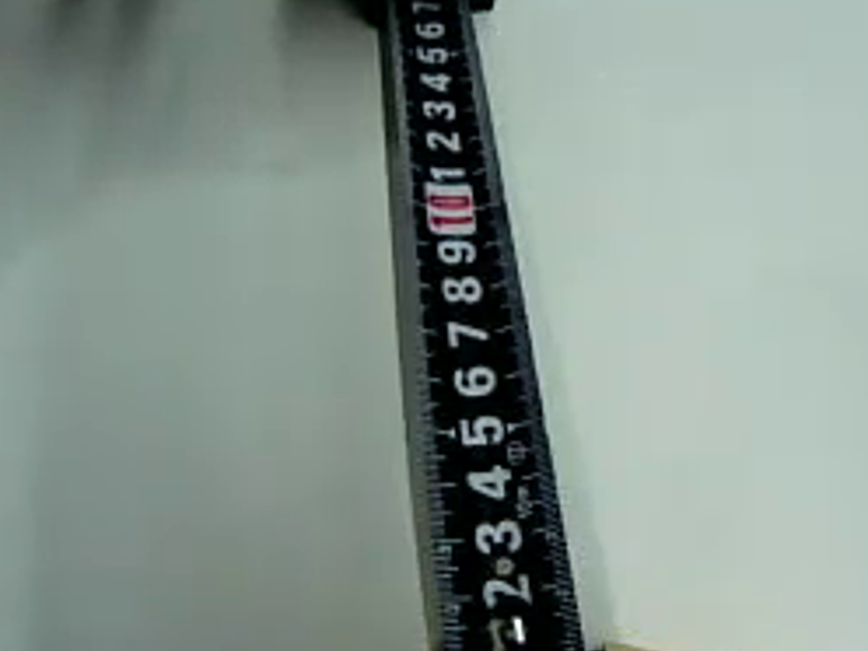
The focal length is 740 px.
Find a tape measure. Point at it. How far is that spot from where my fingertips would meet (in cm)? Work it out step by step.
Where the fingertips would meet: pixel (522, 645), depth ≈ 12.5 cm
Tape measure: pixel (491, 530), depth ≈ 12.2 cm
Forward = object depth - fingertip depth = 12.2 - 12.5 = -0.3 cm
Right of the fingertips ≈ -0.6 cm
Down from the fingertips ≈ -2.4 cm
Straight-line distance = √(forward² + right² + down²) = √((-0.3)² + (-0.6)² + (-2.4)²) = 2.5 cm
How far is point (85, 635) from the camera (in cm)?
12.8
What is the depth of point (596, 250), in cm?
16.3
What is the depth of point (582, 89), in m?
0.185
